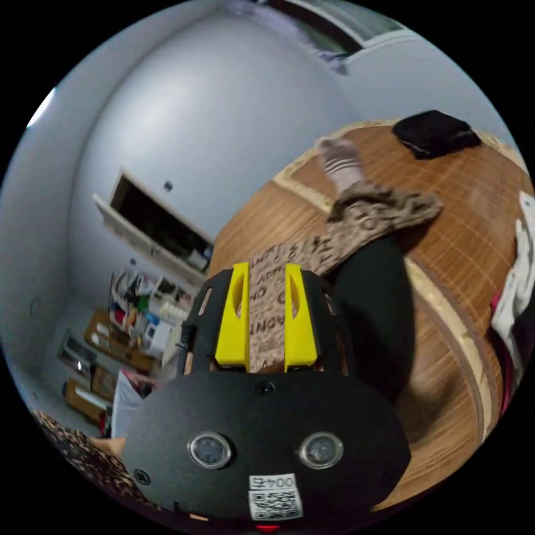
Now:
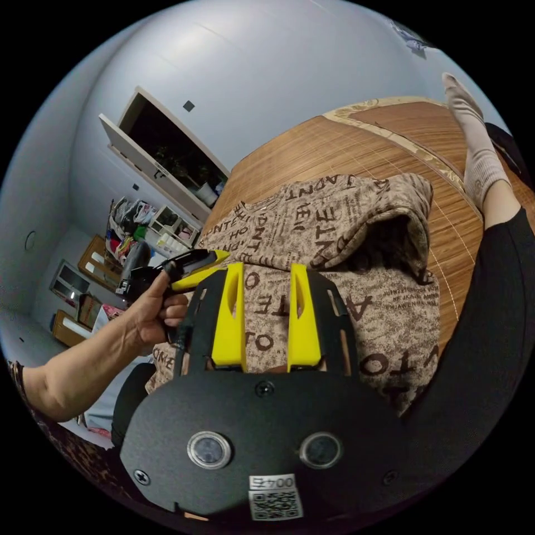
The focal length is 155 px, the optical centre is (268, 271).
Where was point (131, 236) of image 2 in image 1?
[135, 306]
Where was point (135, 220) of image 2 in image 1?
[136, 292]
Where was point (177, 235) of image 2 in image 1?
[177, 302]
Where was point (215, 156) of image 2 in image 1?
[199, 228]
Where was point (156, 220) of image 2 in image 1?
[157, 290]
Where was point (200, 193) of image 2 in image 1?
[191, 260]
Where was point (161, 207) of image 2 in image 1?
[159, 278]
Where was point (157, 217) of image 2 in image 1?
[157, 287]
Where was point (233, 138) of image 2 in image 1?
[211, 211]
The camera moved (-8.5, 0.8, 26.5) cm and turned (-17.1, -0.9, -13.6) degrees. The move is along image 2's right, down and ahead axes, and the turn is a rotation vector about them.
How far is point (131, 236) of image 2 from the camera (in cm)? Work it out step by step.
In image 1: (135, 306)
Lens distortion: too large to triangulate
Depth ≈ 230.5 cm
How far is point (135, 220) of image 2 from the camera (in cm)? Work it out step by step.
In image 1: (136, 292)
Lens distortion: too large to triangulate
Depth ≈ 224.4 cm
